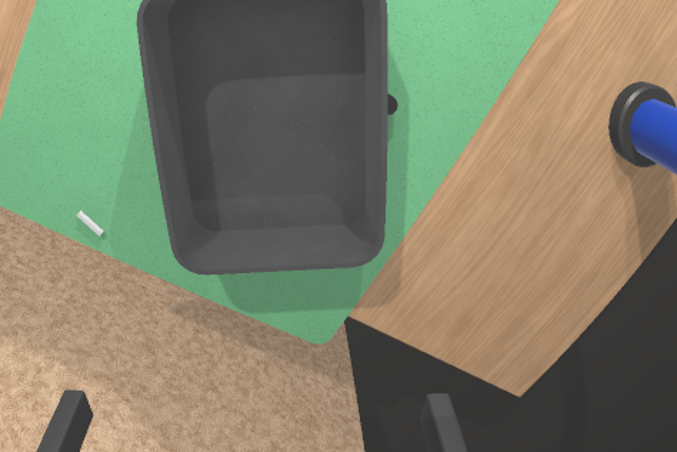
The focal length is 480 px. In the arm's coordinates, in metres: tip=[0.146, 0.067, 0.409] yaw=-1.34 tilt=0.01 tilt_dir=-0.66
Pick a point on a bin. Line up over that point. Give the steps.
Bin: pixel (269, 118)
Going straight down, the gripper lands at: (276, 120)
Error right in the image: about -0.007 m
Error up in the image: about 0.003 m
Image right, in the arm's axes = (cos(yaw), sin(yaw)) = (cos(-1.34), sin(-1.34)) = (0.229, -0.973)
Image up, in the arm's axes = (-sin(yaw), cos(yaw)) = (0.973, 0.229)
Move = error right * image right + error up * image up = -0.007 * (0.229, -0.973) + 0.003 * (0.973, 0.229) = (0.001, 0.007) m
New position = tip + move = (0.146, 0.067) + (0.001, 0.007) = (0.147, 0.074) m
Length of the move = sqrt(0.001^2 + 0.007^2) = 0.007 m
Already lined up (within 0.02 m)? 0.007 < 0.02, so yes
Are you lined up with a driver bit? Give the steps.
Driver bit: pixel (90, 222)
Going straight down, the gripper lands at: (276, 120)
Error right in the image: about -0.187 m
Error up in the image: about -0.094 m
Image right, in the arm's axes = (cos(yaw), sin(yaw)) = (cos(-1.34), sin(-1.34)) = (0.229, -0.973)
Image up, in the arm's axes = (-sin(yaw), cos(yaw)) = (0.973, 0.229)
Move = error right * image right + error up * image up = -0.187 * (0.229, -0.973) + (-0.094) * (0.973, 0.229) = (-0.134, 0.160) m
New position = tip + move = (0.146, 0.067) + (-0.134, 0.160) = (0.012, 0.227) m
Length of the move = sqrt((-0.134)^2 + 0.160^2) = 0.209 m
Lined up (within 0.02 m)? 0.209 >= 0.02, so no
